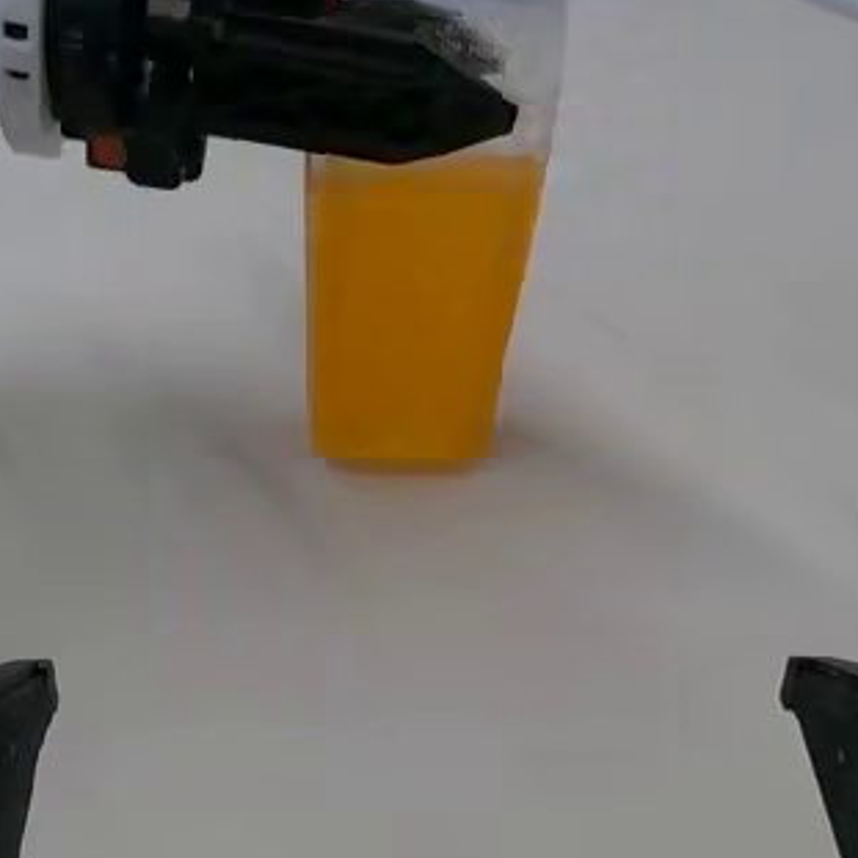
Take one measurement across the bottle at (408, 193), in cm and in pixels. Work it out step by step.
Real span ≈ 5.8 cm
Opposite edges: (308, 181), (538, 209)
Span in pixels = sqrt((538 - 308)^2 + (209 - 181)^2) = 232 px
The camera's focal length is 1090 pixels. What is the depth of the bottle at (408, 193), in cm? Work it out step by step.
Distance from the camera = focal length * real span / span in pixels = 1090 * 5.8 / 232 = 27.2 cm
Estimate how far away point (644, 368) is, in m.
0.361
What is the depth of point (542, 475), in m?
0.319
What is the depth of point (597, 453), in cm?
32.7
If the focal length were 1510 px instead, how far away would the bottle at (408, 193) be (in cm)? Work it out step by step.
Distance from the camera = focal length * real span / span in pixels = 1510 * 5.8 / 232 = 37.8 cm
